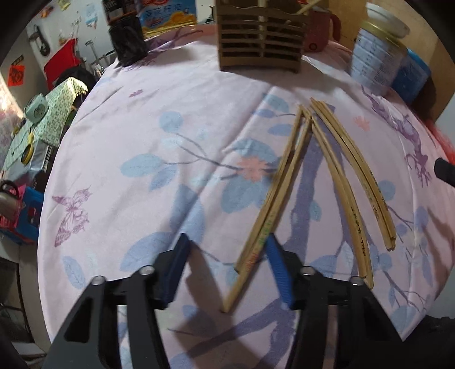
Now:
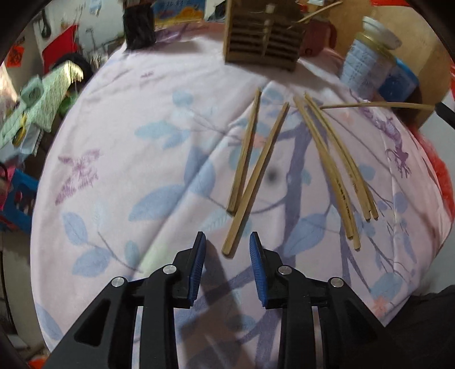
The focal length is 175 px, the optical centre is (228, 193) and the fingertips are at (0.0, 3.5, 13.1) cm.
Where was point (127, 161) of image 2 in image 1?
[114, 205]
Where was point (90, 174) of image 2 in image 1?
[82, 216]
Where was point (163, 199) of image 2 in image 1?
[150, 250]
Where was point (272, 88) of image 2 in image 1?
[274, 96]
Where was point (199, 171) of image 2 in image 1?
[188, 216]
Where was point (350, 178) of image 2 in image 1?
[370, 203]
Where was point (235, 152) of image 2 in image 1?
[230, 187]
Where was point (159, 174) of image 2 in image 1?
[145, 220]
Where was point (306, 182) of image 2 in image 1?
[315, 218]
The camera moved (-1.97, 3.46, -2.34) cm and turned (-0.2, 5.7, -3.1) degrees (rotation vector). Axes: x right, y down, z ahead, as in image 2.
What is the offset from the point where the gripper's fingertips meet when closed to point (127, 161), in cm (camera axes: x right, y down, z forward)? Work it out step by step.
In image 1: (114, 205)
Lens distortion: too large to triangulate
Depth ≈ 14.8 cm
Right of the camera ≈ -9.8 cm
Down from the camera ≈ -3.0 cm
Offset = (right, down, depth) − fingertips = (-9.8, -3.0, 14.8) − (0.0, 3.5, 13.1) = (-9.8, -6.5, 1.7) cm
Between the fingers? no
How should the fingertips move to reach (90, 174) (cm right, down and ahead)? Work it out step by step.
In image 1: (82, 216)
Lens distortion: too large to triangulate
Depth ≈ 13.7 cm
Right of the camera ≈ -14.0 cm
Down from the camera ≈ -1.9 cm
Offset = (right, down, depth) − fingertips = (-14.0, -1.9, 13.7) − (0.0, 3.5, 13.1) = (-14.0, -5.4, 0.6) cm
Between the fingers? no
